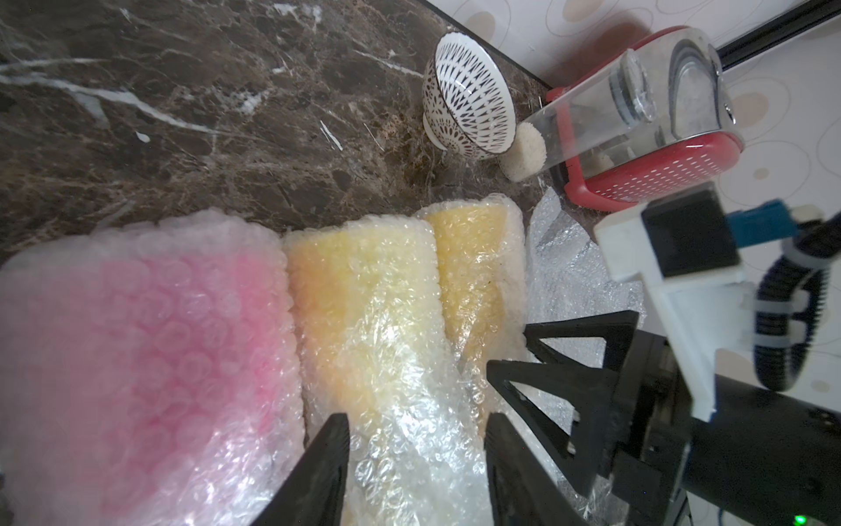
What left-right shift would put the TCP in line with the bubble wrap tube @ <153, 404>? In inches, please. Count right as positive. -3.3
Could you estimate how far the bubble wrap tube @ <153, 404> is from the camera? In inches, please. 3.7
